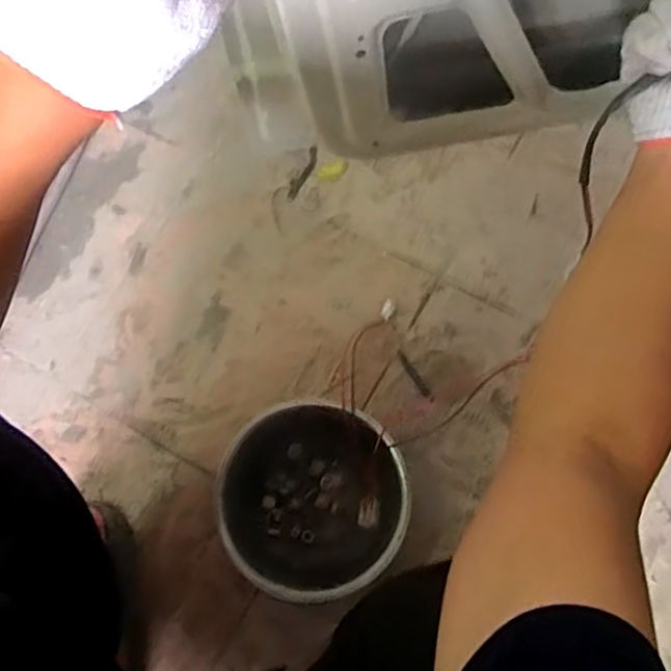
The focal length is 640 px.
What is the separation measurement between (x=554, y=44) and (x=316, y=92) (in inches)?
10.48

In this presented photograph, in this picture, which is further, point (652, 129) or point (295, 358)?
point (295, 358)

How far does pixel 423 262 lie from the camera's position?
0.932 m

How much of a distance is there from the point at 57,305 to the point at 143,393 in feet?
0.660

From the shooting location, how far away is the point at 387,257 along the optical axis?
93.9 cm

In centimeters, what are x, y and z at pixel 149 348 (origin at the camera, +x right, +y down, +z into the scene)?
(-26.5, 1.8, 91.5)

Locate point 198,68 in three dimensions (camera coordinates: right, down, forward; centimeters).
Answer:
(-21.3, -41.8, 100.5)

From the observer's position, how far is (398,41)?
0.531 m

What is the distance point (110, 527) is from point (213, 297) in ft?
1.116

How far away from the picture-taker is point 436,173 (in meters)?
0.982

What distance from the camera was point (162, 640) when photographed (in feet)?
2.588

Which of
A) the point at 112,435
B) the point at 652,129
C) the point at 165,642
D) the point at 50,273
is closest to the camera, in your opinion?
the point at 652,129

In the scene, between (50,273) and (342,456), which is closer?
(342,456)

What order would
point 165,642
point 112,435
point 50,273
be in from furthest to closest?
point 50,273 → point 112,435 → point 165,642

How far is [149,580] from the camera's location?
81.2 centimetres

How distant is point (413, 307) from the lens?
2.997 ft

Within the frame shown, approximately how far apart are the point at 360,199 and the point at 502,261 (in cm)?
23.0

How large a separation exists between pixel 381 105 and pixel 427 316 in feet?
1.351

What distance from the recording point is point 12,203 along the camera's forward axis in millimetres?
312

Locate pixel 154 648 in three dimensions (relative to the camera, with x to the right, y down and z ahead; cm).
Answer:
(-22.2, 38.3, 78.7)

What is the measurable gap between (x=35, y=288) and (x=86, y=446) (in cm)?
26.1

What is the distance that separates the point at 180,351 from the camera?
0.911m

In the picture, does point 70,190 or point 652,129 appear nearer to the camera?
point 652,129
